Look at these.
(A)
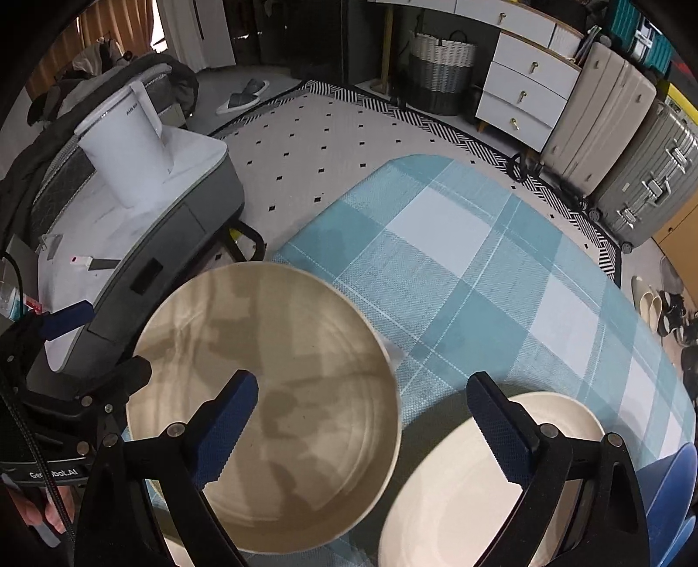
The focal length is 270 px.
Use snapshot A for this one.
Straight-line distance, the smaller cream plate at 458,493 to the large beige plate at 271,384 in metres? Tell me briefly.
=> Straight line: 0.147 metres.
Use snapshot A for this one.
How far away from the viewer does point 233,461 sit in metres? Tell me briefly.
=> Estimated at 0.142 metres.
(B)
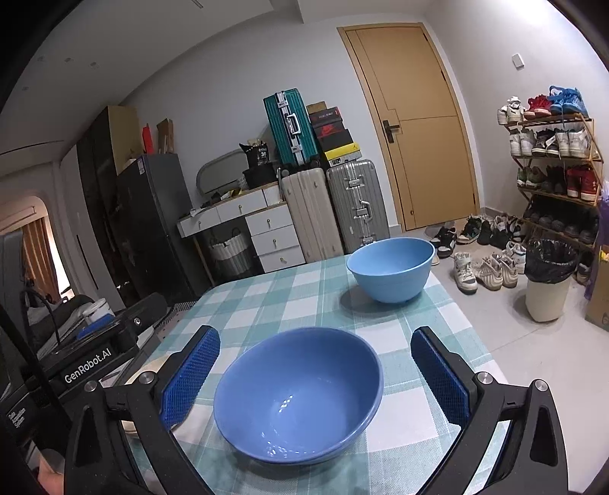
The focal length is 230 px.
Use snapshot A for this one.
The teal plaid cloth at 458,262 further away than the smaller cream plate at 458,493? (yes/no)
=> yes
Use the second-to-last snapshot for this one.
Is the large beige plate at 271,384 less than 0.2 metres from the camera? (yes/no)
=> yes
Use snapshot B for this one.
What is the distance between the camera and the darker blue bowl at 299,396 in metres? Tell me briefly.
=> Around 0.254 metres.
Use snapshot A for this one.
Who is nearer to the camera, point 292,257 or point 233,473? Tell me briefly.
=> The nearer one is point 233,473.
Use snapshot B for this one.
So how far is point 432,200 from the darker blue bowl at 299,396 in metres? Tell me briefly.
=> I get 2.163 metres.
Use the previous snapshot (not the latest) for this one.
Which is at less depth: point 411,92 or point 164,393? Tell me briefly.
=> That would be point 164,393.
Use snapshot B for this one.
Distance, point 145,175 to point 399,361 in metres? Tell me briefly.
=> Roughly 2.149 metres.
